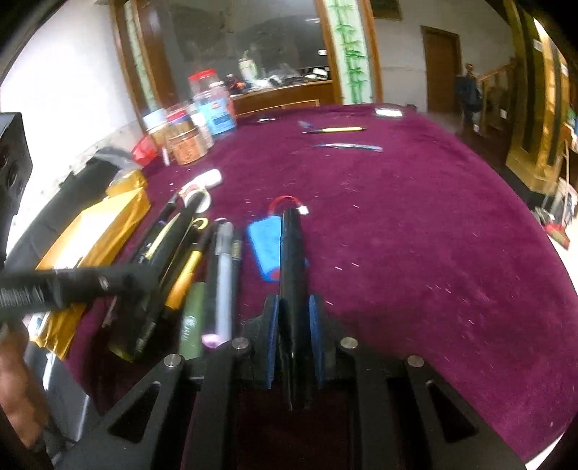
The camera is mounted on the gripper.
1. Can the camera see the black pen right now?
yes
